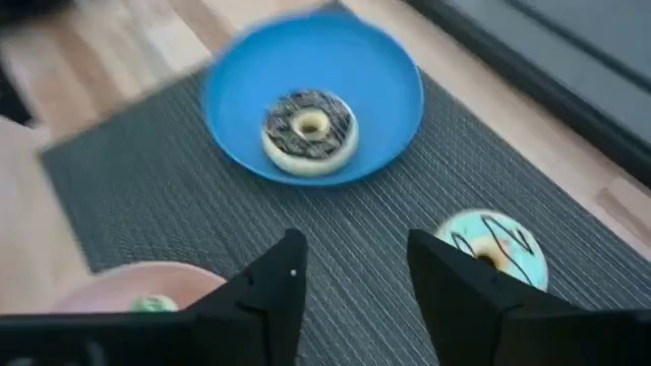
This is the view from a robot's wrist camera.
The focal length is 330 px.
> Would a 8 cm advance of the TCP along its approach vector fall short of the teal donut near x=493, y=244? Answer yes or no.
yes
